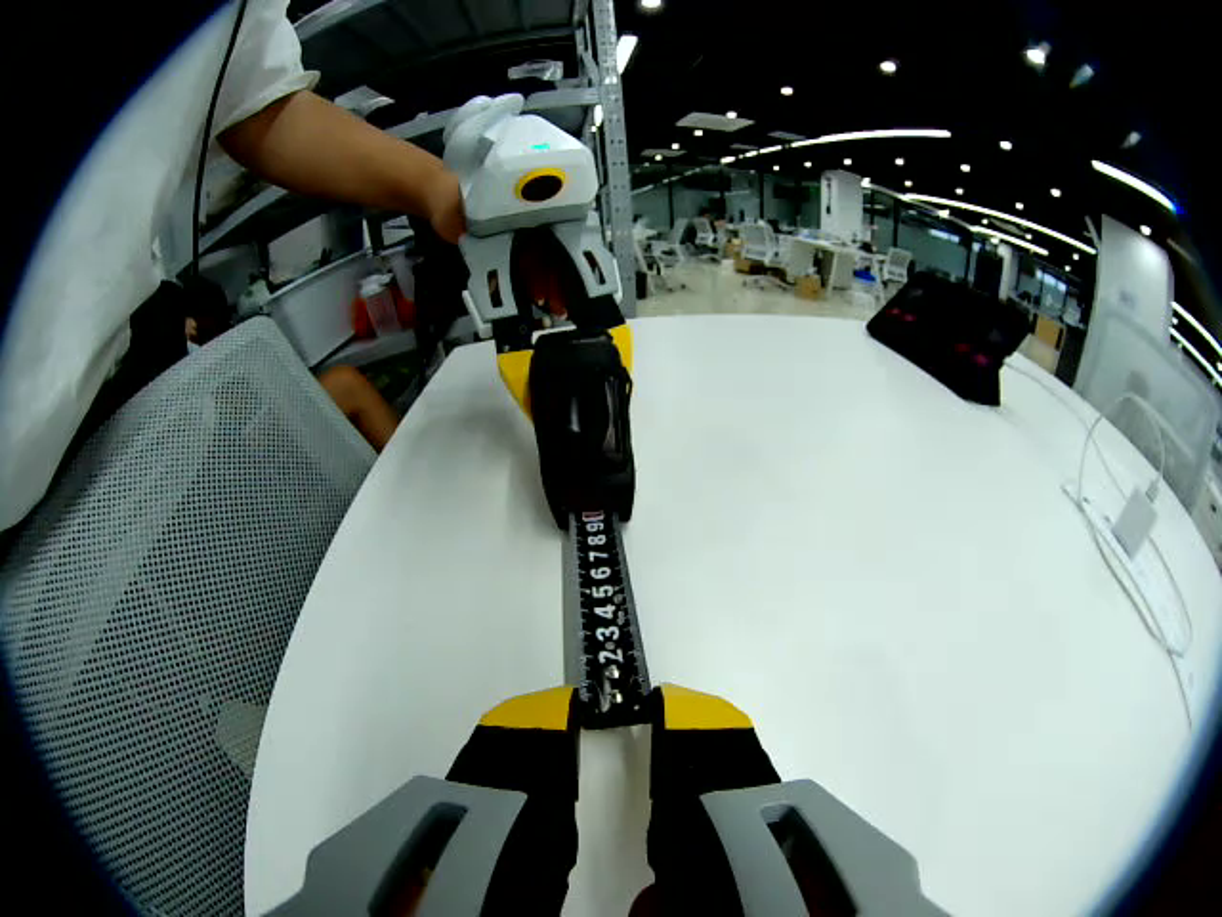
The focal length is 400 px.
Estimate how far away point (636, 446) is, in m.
0.264
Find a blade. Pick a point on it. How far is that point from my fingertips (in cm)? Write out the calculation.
Where the fingertips would meet: at (627, 672), depth ≈ 12.5 cm
Blade: at (608, 669), depth ≈ 12.5 cm
Forward = object depth − fingertip depth = 12.5 − 12.5 = 0.0 cm
Right of the fingertips ≈ -0.7 cm
Down from the fingertips ≈ -0.2 cm
Total distance = √(forward² + right² + down²) = √(0.0² + (-0.7)² + (-0.2)²) = 0.7 cm
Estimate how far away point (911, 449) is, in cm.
24.3
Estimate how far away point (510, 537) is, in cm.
20.3
